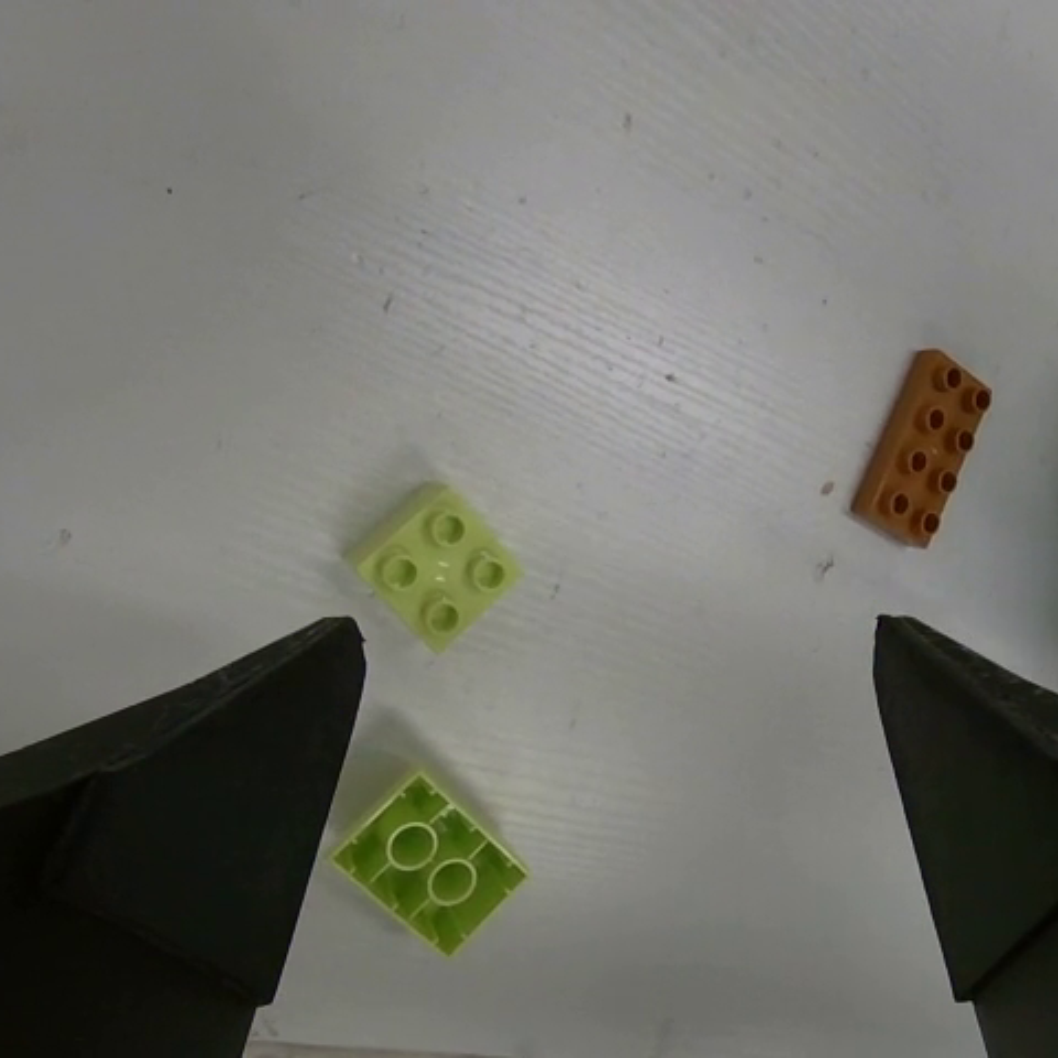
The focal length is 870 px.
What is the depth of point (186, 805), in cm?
9.5
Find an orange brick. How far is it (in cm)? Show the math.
Pixel: (931, 430)
Endpoints: (888, 533), (959, 367)
Size in pixels = √((959 - 888)² + (533 - 367)²) = 181 px
Actual size ≈ 6.3 cm
Distance = focal length × actual size / size in pixels = 870 × 6.3 / 181 = 30.3 cm
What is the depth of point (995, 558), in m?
0.34
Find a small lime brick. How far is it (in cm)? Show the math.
Pixel: (435, 563)
Endpoints: (392, 517), (481, 611)
Size in pixels = √((481 - 392)² + (611 - 517)²) = 129 px
Actual size ≈ 3.3 cm
Distance = focal length × actual size / size in pixels = 870 × 3.3 / 129 = 22.3 cm
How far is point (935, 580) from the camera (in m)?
0.32
